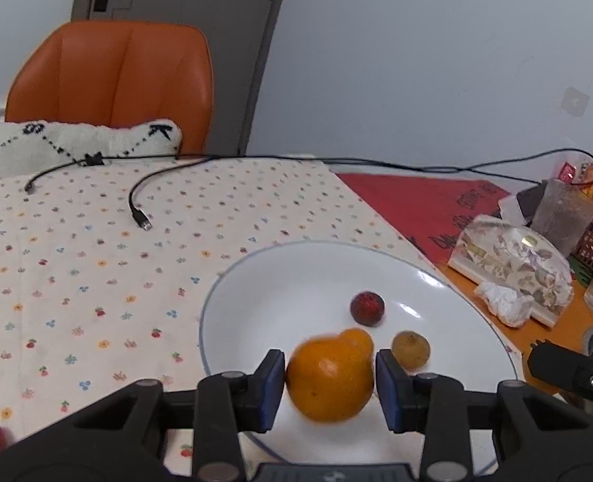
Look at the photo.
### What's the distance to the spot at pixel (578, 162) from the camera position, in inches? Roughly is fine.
25 in

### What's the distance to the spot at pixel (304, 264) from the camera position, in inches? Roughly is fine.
12 in

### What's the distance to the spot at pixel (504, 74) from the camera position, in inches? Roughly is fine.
30 in

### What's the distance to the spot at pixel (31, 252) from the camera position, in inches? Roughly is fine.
11 in

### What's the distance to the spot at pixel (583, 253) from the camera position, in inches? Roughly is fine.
21 in

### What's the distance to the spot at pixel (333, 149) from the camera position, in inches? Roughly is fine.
52 in

